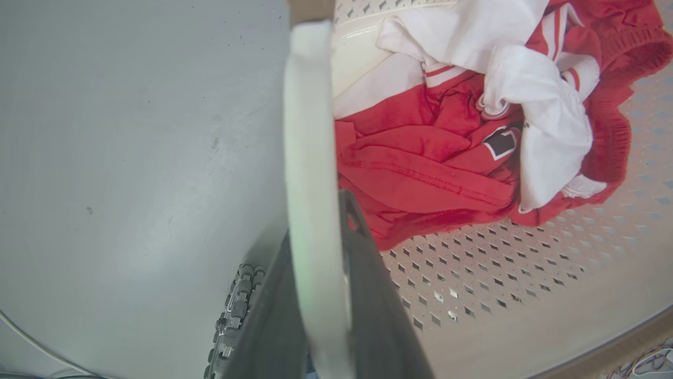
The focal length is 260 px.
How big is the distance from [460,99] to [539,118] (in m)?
0.056

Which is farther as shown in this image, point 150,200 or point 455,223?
point 150,200

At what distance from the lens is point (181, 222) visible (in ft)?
1.476

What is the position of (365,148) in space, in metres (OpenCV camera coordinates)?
(0.025, -0.027, 0.206)

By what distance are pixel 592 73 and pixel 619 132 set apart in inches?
2.03

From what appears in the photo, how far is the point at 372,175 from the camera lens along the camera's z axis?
0.679 feet

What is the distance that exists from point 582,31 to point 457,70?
103mm

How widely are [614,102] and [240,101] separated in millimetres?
444

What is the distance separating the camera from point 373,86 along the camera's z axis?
220 mm

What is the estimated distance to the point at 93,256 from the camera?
1.484ft

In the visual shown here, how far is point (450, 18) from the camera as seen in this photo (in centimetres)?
19.5

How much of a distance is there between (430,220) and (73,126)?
55.2 centimetres

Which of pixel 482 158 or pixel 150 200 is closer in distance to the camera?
pixel 482 158

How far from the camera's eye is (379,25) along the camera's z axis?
21.2cm

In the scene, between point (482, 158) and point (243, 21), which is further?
point (243, 21)

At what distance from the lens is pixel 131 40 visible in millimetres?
380

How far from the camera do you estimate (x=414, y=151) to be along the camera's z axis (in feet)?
0.677

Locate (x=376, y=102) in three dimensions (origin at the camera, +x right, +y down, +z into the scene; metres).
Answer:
(0.036, -0.069, 0.222)

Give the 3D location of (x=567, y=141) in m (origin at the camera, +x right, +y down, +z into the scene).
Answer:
(0.175, -0.030, 0.186)

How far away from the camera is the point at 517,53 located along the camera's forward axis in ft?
0.552

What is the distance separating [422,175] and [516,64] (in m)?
0.097
